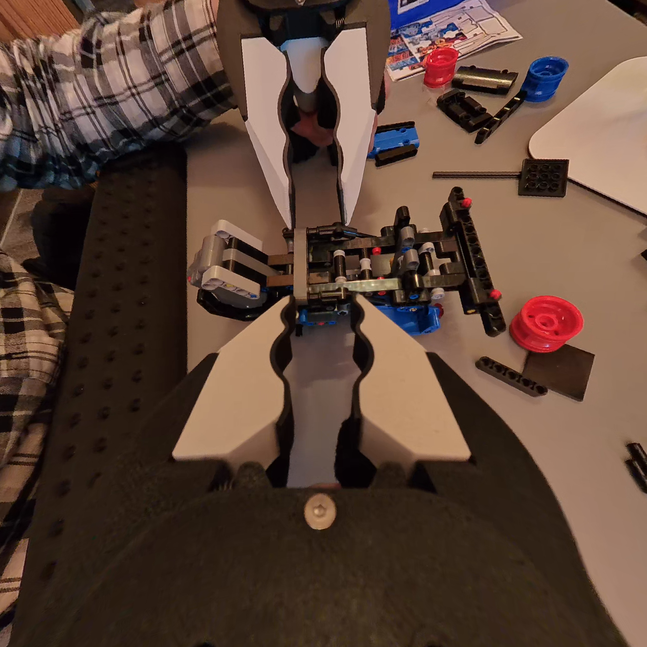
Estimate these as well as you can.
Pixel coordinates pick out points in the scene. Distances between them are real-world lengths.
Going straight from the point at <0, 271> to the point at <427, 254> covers 0.349 m.
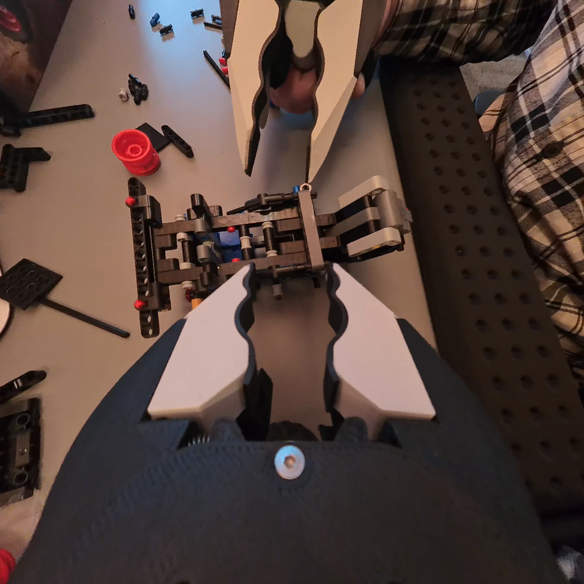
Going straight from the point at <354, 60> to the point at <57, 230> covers 0.252 m.
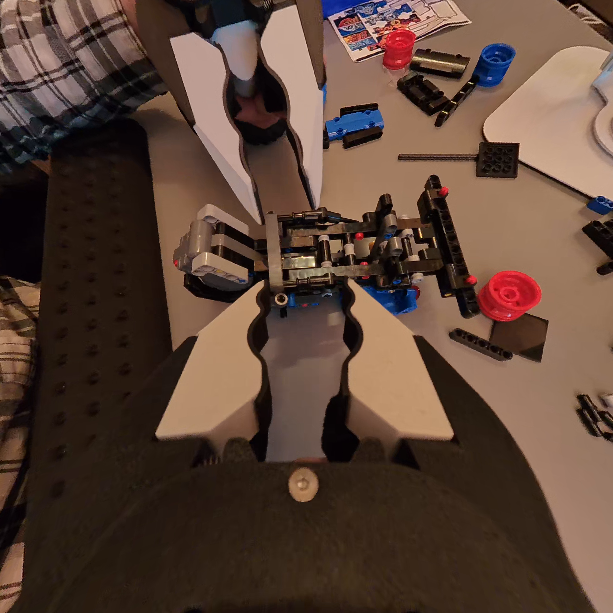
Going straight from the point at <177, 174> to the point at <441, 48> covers 0.330 m.
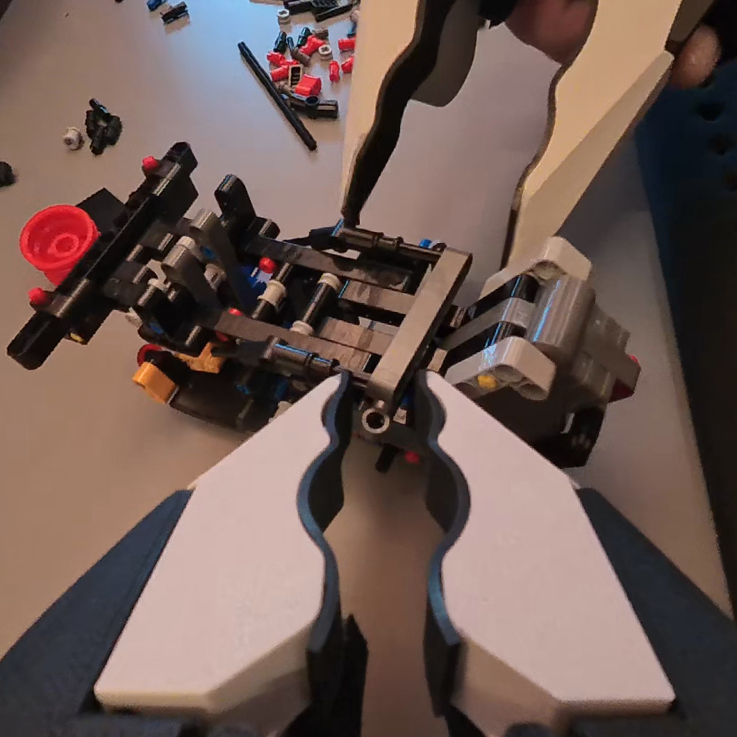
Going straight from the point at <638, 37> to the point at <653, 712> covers 0.148 m.
